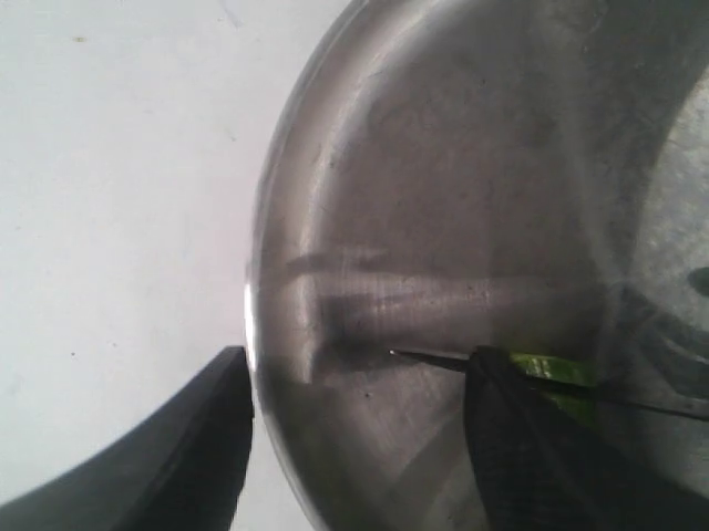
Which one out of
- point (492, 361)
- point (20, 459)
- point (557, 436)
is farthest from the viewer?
point (20, 459)

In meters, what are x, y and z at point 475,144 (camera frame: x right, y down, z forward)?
(0.040, -0.032, 0.179)

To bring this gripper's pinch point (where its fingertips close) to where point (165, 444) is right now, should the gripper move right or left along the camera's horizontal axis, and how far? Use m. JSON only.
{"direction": "left", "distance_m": 0.028}

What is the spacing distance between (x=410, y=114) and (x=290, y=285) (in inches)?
2.64

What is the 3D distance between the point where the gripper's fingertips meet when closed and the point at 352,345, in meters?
0.051

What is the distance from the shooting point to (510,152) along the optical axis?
180 mm

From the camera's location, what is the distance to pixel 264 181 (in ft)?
0.572

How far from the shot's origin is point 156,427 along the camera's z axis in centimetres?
8.4

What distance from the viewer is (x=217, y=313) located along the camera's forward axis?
0.171m

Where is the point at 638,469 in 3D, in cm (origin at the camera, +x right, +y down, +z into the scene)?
(3.8, 3.1, 7.4)

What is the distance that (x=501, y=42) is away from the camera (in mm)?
180

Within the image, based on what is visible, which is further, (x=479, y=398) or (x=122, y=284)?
(x=122, y=284)

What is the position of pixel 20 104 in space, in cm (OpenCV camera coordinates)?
(-10.0, -4.1, 16.6)

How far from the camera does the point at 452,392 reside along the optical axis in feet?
0.573

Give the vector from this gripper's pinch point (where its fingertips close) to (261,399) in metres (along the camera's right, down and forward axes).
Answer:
(-0.029, 0.016, 0.046)

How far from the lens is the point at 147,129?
6.75 inches

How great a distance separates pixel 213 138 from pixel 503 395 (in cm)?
12.2

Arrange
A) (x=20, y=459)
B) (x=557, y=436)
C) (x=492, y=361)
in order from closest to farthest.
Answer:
(x=557, y=436), (x=492, y=361), (x=20, y=459)

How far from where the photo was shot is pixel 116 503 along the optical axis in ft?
0.209

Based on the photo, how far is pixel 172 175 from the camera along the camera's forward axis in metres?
0.172

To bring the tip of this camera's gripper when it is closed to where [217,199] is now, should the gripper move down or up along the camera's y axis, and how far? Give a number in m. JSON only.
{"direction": "up", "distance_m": 0.045}

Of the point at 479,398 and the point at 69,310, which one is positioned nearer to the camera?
the point at 479,398

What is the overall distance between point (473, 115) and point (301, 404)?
107mm

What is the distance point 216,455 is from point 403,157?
112 mm

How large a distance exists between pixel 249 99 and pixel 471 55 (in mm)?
73

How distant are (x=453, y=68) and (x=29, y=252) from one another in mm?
143

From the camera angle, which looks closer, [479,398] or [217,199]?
[479,398]
